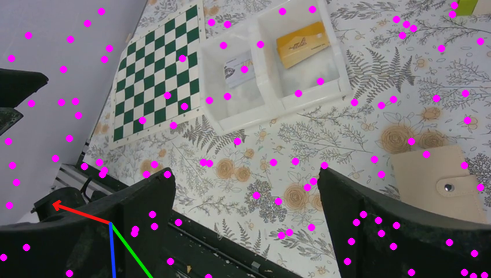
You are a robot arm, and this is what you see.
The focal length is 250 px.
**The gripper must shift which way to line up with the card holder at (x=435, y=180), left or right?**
right

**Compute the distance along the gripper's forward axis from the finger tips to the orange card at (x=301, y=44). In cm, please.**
34.9

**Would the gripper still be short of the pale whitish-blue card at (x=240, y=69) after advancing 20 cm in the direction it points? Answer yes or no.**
Yes.

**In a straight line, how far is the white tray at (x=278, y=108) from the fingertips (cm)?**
27.8

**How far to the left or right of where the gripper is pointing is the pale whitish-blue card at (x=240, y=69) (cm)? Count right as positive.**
-1.4

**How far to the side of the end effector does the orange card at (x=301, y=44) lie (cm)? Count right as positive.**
+9.8

